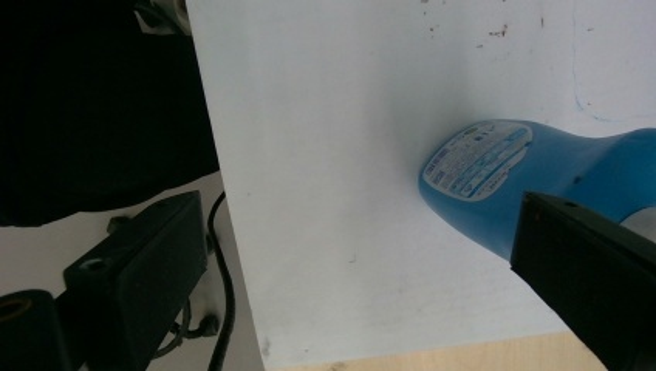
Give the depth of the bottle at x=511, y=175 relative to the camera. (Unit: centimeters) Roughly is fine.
17 cm.
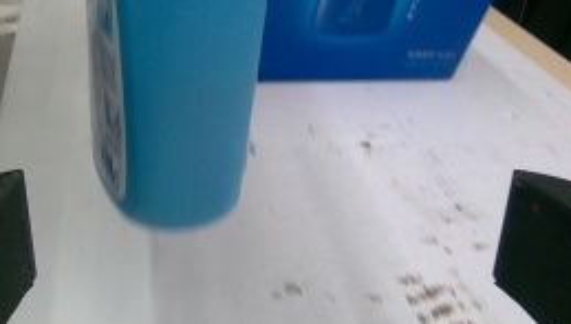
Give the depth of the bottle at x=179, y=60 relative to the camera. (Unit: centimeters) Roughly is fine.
11 cm.
